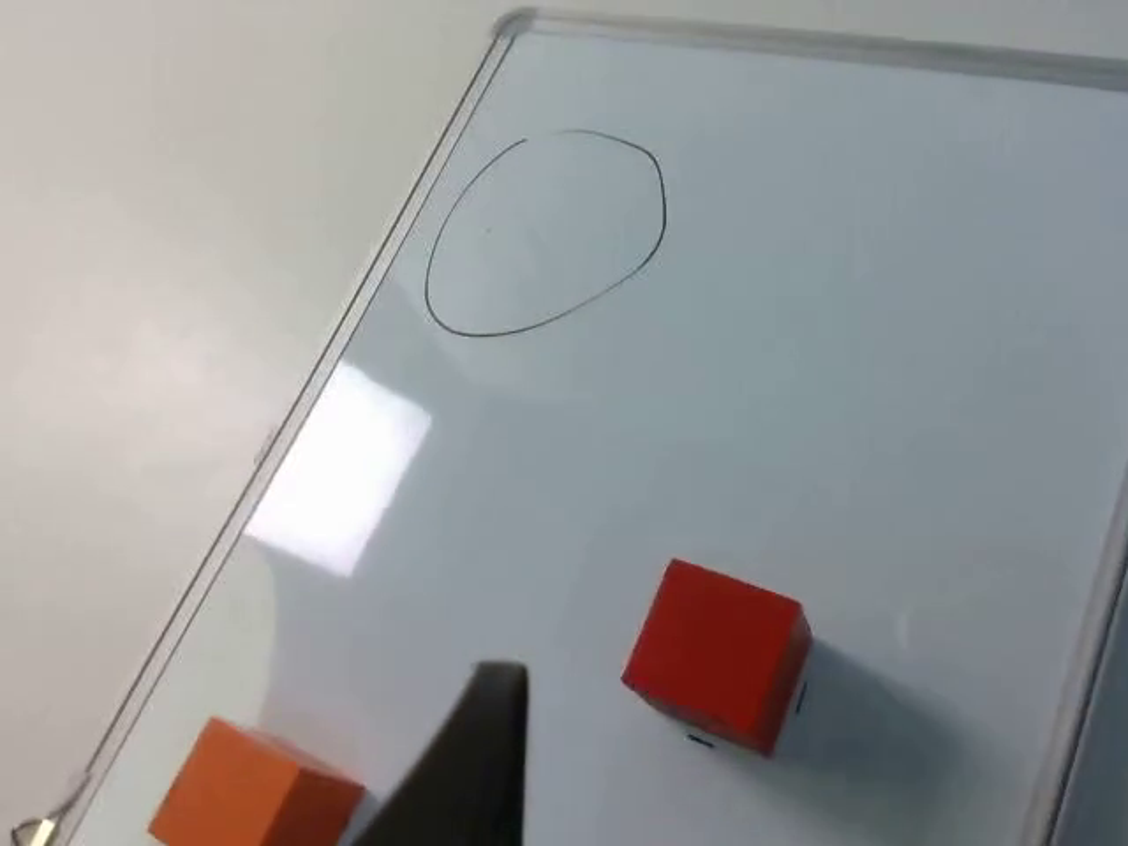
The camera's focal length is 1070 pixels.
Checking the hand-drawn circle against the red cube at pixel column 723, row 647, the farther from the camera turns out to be the hand-drawn circle.
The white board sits 490 mm from the camera.
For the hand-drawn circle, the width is 135 mm.
